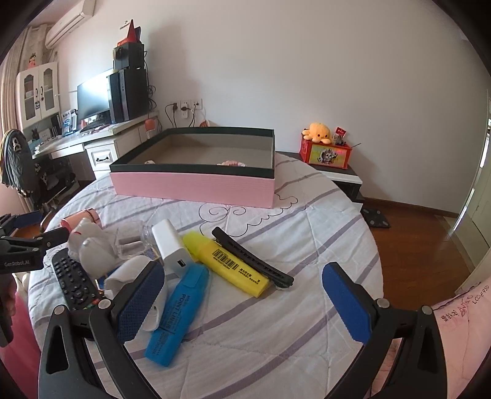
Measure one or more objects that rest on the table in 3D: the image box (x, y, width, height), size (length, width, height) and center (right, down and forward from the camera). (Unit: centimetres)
black hair clip: [212, 227, 82, 62], [9.0, 1.1, 2.1], [0.4, 6.0, 17.4] cm

